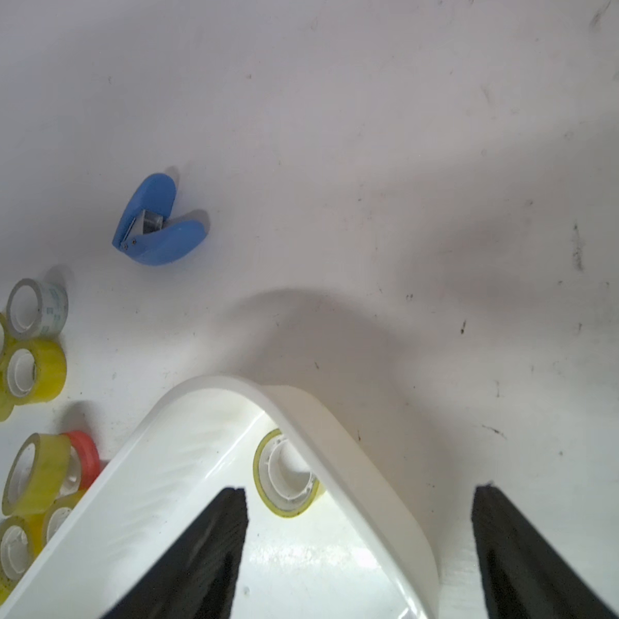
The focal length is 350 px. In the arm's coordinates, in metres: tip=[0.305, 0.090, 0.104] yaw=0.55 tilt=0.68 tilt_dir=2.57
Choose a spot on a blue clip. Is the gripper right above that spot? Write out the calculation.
Blue clip: pixel (150, 241)
Spot straight below the gripper: (416, 433)
Error right in the picture ~ -0.172 m
Error up in the picture ~ 0.108 m
Picture right, in the arm's axes = (cos(yaw), sin(yaw)) = (cos(0.55), sin(0.55)) = (0.853, 0.523)
Picture up, in the arm's axes = (-sin(yaw), cos(yaw)) = (-0.523, 0.853)
Move = error right * picture right + error up * picture up = -0.172 * (0.853, 0.523) + 0.108 * (-0.523, 0.853) = (-0.203, 0.002) m
New position = tip + move = (0.305, 0.090) + (-0.203, 0.002) = (0.102, 0.092) m
Length of the move = sqrt((-0.203)**2 + 0.002**2) = 0.203 m
Lined up (within 0.02 m)? 0.203 >= 0.02, so no
